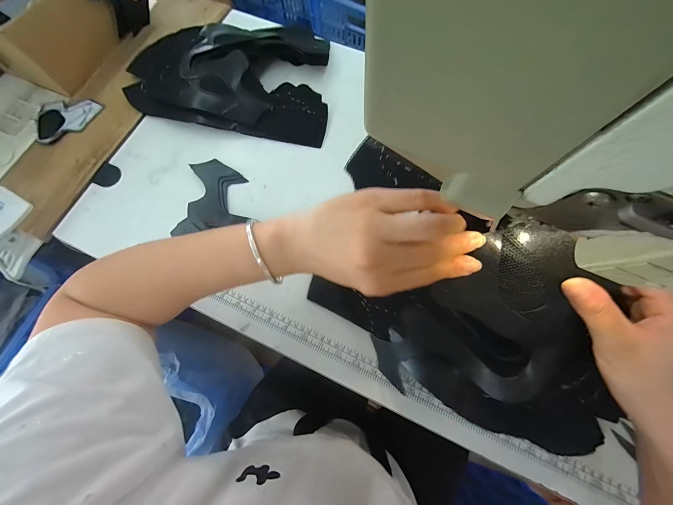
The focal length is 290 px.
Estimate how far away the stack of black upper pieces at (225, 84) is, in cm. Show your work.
Opposite edges: (126, 69), (326, 104)
Actual size ≈ 34.5 cm
Apparent size = √((326 − 126)² + (104 − 69)²) = 203 px
Distance from the camera = focal length × actual size ÷ apparent size = 290 × 34.5 ÷ 203 = 49.3 cm
